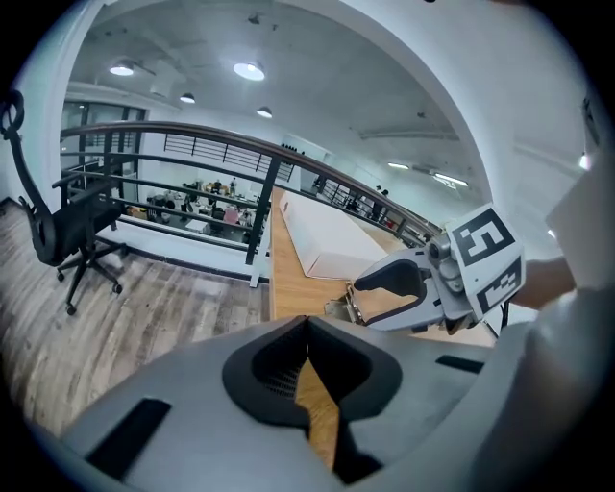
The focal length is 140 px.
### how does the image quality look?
a bit soft, with fisheye distortion and dark corners

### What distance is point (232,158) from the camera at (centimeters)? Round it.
502 centimetres

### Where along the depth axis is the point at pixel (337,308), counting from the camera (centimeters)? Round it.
21 centimetres

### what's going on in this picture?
a fisheye view from a gripper shows a second gripper with black and white markers near a white box on a wooden table, beside a railing overlooking an office area.

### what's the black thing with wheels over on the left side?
it's an office chair.

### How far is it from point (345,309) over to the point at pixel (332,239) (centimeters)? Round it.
13 centimetres

